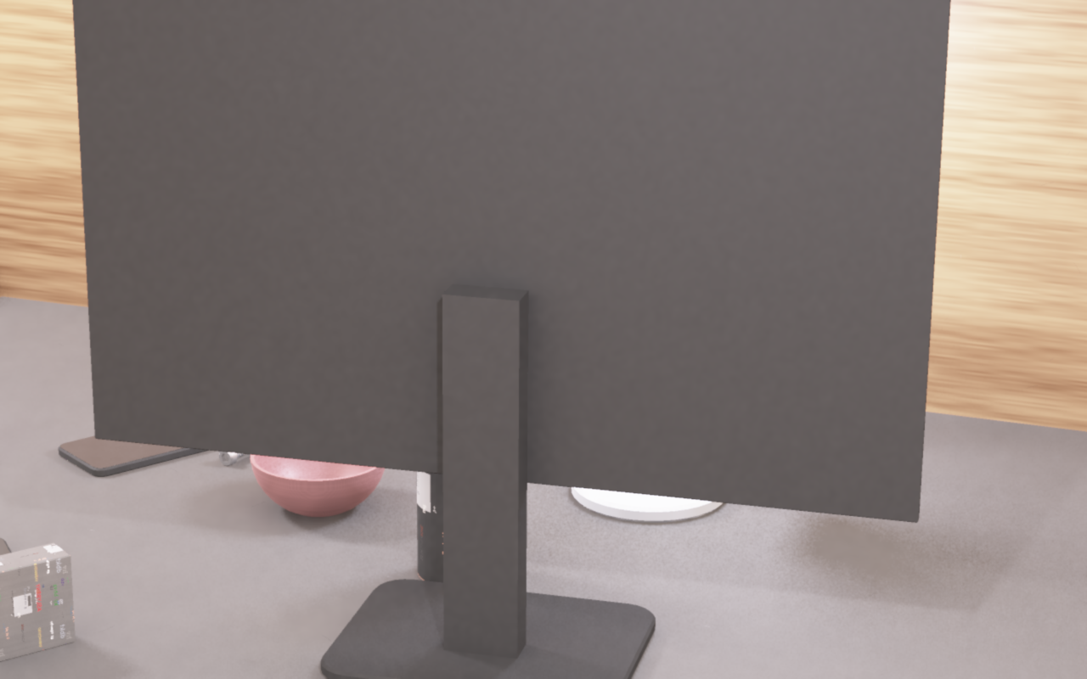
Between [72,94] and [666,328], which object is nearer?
[666,328]

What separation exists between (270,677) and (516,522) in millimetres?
211

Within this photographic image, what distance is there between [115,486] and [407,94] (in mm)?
576

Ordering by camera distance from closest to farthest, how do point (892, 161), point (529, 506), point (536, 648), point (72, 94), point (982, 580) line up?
1. point (892, 161)
2. point (536, 648)
3. point (982, 580)
4. point (529, 506)
5. point (72, 94)

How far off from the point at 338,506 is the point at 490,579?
29.7cm

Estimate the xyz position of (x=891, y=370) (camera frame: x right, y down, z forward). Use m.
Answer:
(0.235, 0.021, 1.687)

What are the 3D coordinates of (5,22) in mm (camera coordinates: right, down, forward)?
(-543, -320, 2525)

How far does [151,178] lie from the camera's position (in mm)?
1778

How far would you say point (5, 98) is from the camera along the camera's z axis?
8.372ft

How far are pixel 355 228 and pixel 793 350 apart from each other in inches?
12.52

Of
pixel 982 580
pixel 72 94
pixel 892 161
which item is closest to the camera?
pixel 892 161

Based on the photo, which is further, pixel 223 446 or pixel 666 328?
pixel 223 446

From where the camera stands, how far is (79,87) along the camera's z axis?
1770 mm

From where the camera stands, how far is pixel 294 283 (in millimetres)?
1776

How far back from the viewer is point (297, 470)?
212.0 cm

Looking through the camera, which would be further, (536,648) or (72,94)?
(72,94)

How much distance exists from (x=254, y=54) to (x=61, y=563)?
0.40m

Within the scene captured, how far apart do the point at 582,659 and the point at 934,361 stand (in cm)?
64.1

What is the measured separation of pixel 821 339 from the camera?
66.64 inches

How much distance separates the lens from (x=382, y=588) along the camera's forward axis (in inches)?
75.14

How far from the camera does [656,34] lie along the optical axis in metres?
1.66

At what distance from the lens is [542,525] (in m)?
2.05

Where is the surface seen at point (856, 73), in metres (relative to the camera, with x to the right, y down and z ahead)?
(0.204, -0.174, 1.630)
